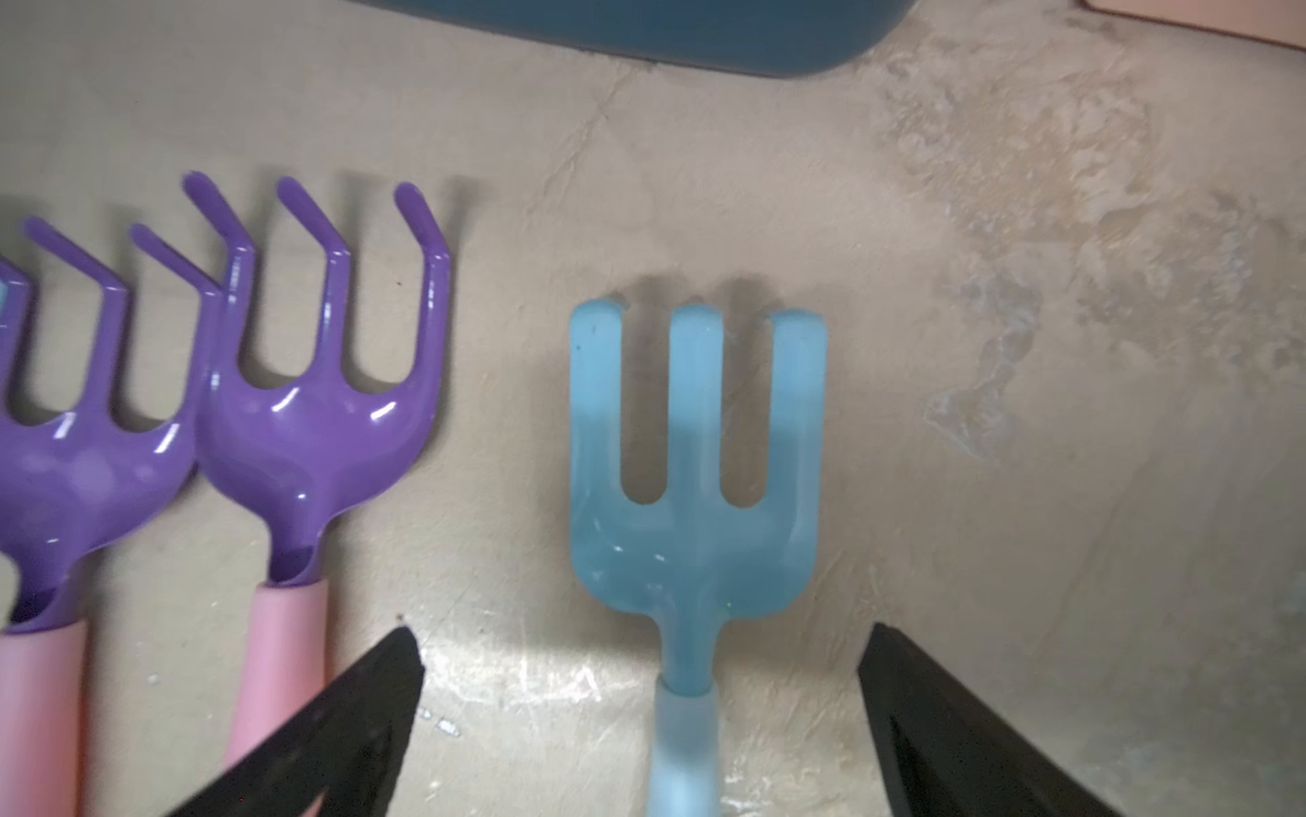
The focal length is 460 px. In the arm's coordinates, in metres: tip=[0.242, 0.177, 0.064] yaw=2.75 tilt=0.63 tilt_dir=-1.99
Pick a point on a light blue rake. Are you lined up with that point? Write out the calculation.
Light blue rake: pixel (686, 559)
Where the gripper would land, going straight down: (646, 627)
Offset right in the picture: about 0.010 m
Offset up in the picture: about 0.017 m
Picture right, in the arm's axes = (cos(yaw), sin(yaw)) = (cos(2.75), sin(2.75)) = (-0.924, 0.382)
Picture up, in the arm's axes = (-sin(yaw), cos(yaw)) = (-0.382, -0.924)
Move = offset right * picture right + offset up * picture up = 0.010 * (-0.924, 0.382) + 0.017 * (-0.382, -0.924) = (-0.016, -0.012) m
New position = tip + move = (0.242, 0.177) + (-0.016, -0.012) = (0.226, 0.165) m
Distance to move = sqrt((-0.016)^2 + (-0.012)^2) = 0.02000 m
Lined up (within 0.02 m)? 0.02000 >= 0.02, so no
